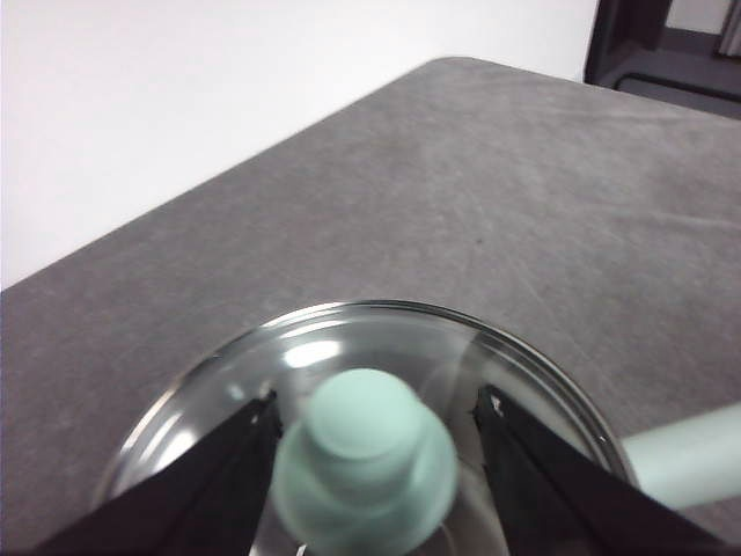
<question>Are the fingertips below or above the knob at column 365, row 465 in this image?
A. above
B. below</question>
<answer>A</answer>
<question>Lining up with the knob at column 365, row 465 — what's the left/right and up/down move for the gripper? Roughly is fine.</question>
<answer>3 millimetres to the left, 13 millimetres down.</answer>
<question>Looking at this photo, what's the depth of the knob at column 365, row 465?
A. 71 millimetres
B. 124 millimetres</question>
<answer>B</answer>
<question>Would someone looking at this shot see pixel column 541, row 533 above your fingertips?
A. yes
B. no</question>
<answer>B</answer>
